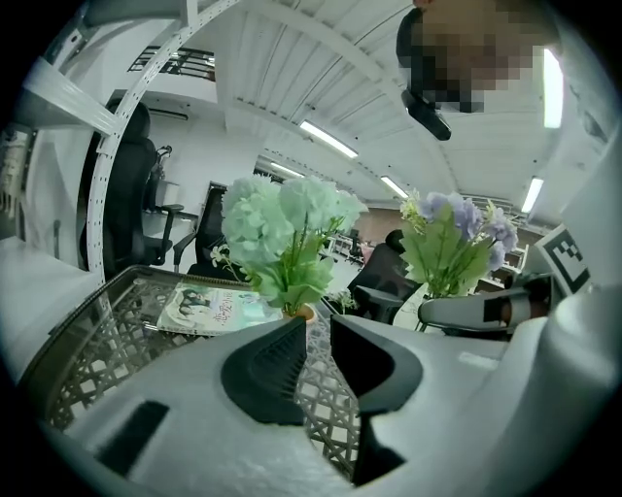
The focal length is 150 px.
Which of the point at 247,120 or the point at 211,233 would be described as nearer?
the point at 211,233

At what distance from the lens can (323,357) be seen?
28.0 cm

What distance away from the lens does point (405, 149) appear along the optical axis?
2.085 meters

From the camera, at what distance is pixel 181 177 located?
8.715ft

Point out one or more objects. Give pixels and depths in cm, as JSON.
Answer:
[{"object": "magazine", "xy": [210, 309], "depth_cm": 30.9}]

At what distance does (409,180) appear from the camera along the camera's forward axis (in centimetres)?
300.1

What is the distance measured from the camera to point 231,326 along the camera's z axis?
28.6cm

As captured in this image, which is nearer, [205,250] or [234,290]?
[234,290]

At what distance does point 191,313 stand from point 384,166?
12.538 ft

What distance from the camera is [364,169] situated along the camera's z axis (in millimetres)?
3287

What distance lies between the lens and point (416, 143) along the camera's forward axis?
6.004 ft

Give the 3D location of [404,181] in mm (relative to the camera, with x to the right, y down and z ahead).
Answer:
(2326, -1657, 3143)

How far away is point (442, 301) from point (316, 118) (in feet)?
9.987

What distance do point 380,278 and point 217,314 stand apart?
0.942 m

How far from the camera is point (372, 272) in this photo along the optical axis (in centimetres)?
101.9

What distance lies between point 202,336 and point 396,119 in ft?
9.147

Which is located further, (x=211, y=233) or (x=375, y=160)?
(x=375, y=160)

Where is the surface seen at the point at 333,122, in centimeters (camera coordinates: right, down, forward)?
(38.1, -215.6, 208.2)
